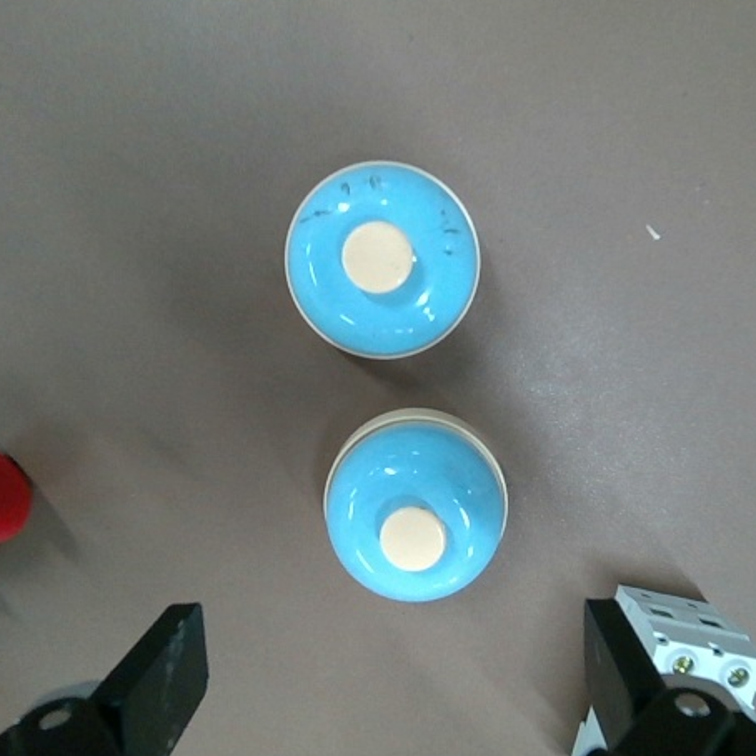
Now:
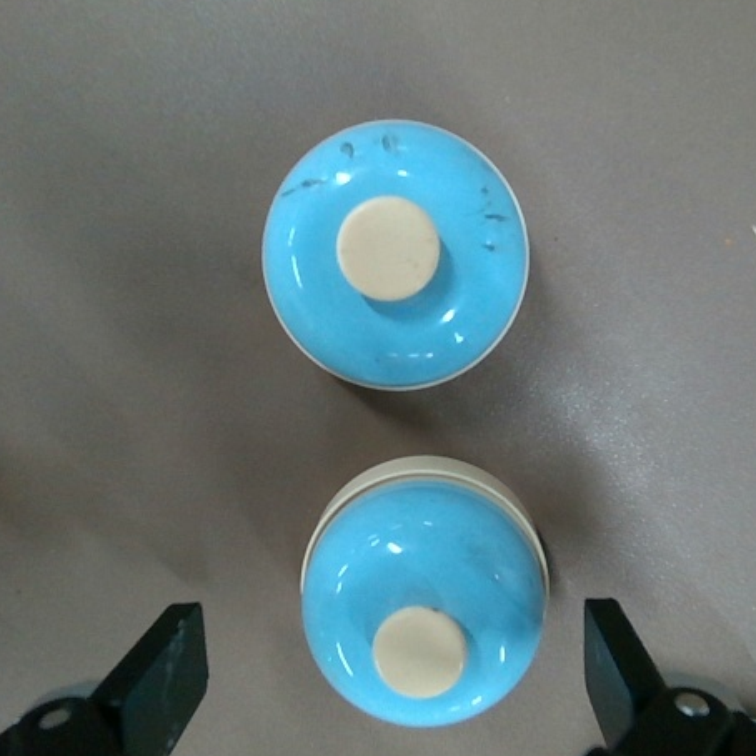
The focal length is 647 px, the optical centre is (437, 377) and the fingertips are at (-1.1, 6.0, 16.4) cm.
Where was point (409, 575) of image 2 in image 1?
[403, 487]
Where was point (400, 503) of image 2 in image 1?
[394, 440]
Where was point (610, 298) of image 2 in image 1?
[543, 283]
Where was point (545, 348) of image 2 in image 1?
[496, 323]
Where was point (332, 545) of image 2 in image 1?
[345, 475]
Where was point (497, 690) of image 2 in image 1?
[471, 569]
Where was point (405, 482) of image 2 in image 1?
[397, 425]
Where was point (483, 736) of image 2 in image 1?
[466, 618]
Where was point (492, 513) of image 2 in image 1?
[461, 444]
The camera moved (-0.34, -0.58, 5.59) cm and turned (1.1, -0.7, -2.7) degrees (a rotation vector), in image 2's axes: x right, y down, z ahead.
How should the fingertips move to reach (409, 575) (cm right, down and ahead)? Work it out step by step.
In image 1: (403, 487)
Lens distortion: small
Corrected for the turn = (403, 487) rotated by (-1.1, 0.7, 2.7) degrees = (405, 498)
Parallax in y = 498 − 575 = -77 px
Pixels from centre = 498 − 377 = 121 px
Depth = (focal length × move down − pixels from centre × move ahead) / parallax = (647 × (-0.58) − 121 × 5.59) / (-77) = (-375.26 − 676.39) / (-77) = -1051.65 / (-77) = 13.7 cm
Right of the camera = (x − centre x) × depth / focal length = (409 − 437) × 13.7 / 647 = -0.6 cm
Down from the camera = (y − centre y) × depth / focal length = (575 − 377) × 13.7 / 647 = 4.2 cm
Offset = (right, down, depth) − fingertips = (-0.6, 4.2, 13.7) − (-1.1, 6.0, 16.4) = (0.5, -1.8, -2.7) cm
Between the fingers? no
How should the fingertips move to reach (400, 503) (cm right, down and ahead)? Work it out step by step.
In image 1: (394, 440)
Lens distortion: small
Corrected for the turn = (394, 440) rotated by (-1.1, 0.7, 2.7) degrees = (399, 451)
Parallax in y = 451 − 503 = -52 px
Pixels from centre = 451 − 377 = 74 px
Depth = (focal length × move down − pixels from centre × move ahead) / parallax = (647 × (-0.58) − 74 × 5.59) / (-52) = (-375.26 − 413.66) / (-52) = -788.92 / (-52) = 15.2 cm
Right of the camera = (x − centre x) × depth / focal length = (400 − 437) × 15.2 / 647 = -0.9 cm
Down from the camera = (y − centre y) × depth / focal length = (503 − 377) × 15.2 / 647 = 3.0 cm
Offset = (right, down, depth) − fingertips = (-0.9, 3.0, 15.2) − (-1.1, 6.0, 16.4) = (0.2, -3.0, -1.2) cm
Between the fingers? no
